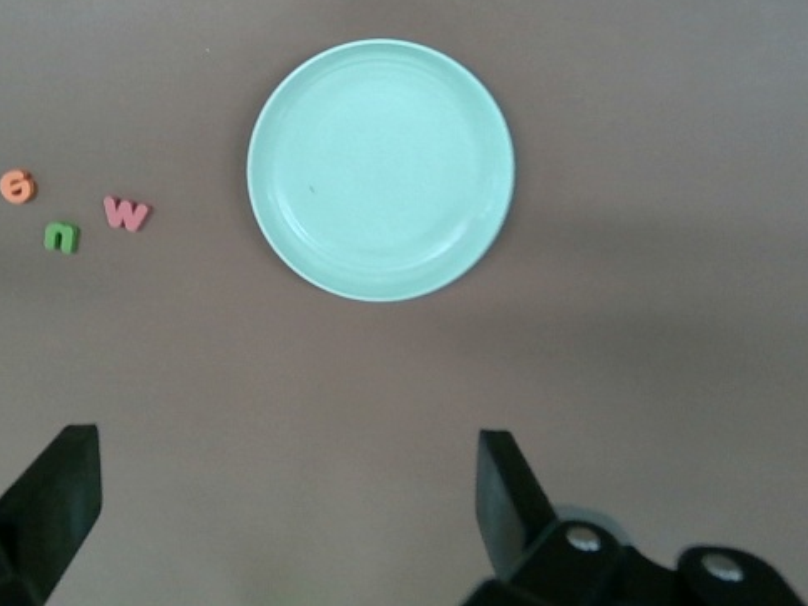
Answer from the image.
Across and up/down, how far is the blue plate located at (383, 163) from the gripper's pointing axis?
Go 5.0 cm right and 5.5 cm up.
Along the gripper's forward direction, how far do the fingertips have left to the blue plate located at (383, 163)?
Something like 35.0 cm.
